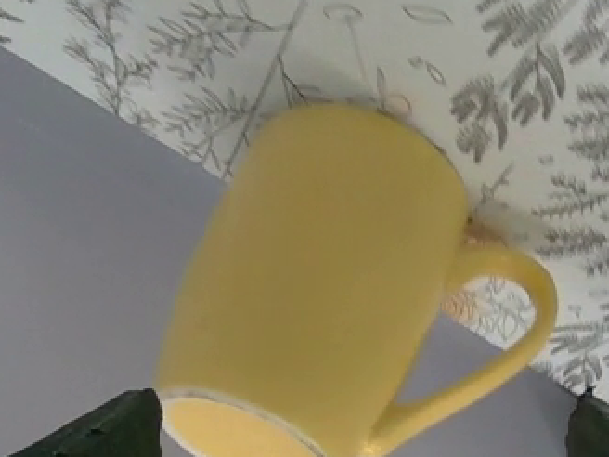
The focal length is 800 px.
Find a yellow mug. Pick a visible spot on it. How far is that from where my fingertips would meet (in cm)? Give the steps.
Where the fingertips would meet: at (359, 404), depth ~ 14.9 cm
Yellow mug: at (331, 259), depth ~ 22.5 cm
Ahead = object depth - fingertip depth = 22.5 - 14.9 = 7.6 cm
Right of the fingertips ~ -0.9 cm
Down from the fingertips ~ -3.1 cm
Total distance = sqrt(ahead**2 + right**2 + down**2) = sqrt(7.6**2 + (-0.9)**2 + (-3.1)**2) = 8.3 cm
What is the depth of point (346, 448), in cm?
22.0
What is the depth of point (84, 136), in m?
0.34
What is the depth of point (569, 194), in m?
0.25
